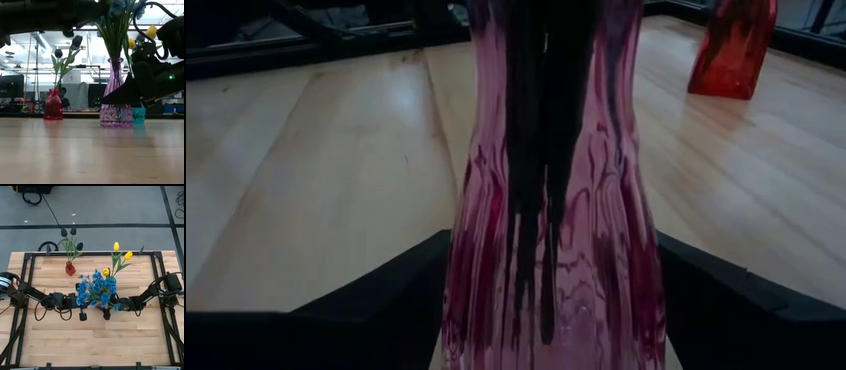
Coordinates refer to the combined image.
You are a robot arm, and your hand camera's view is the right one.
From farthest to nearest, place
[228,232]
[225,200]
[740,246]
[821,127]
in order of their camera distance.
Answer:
1. [821,127]
2. [225,200]
3. [228,232]
4. [740,246]

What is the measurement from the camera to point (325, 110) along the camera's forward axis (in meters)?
0.314

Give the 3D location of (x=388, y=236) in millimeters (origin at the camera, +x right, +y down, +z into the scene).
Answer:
(-72, 27, 181)

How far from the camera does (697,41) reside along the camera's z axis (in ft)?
1.372

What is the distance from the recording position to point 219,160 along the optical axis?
25.5cm

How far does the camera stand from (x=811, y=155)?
8.56 inches

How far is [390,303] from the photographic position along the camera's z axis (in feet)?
0.210

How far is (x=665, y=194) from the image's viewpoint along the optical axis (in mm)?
196

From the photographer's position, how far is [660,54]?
0.382 meters

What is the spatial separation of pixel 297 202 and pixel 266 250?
3.9cm

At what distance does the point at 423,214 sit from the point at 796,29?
0.452 m

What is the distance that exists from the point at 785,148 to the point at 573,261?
9.03 inches

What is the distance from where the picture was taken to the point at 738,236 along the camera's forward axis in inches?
6.64

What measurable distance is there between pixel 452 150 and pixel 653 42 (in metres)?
0.325

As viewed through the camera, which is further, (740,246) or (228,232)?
(228,232)

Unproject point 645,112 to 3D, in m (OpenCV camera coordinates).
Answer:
(0.104, -0.062, 0.276)

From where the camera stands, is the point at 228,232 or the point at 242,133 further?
the point at 242,133
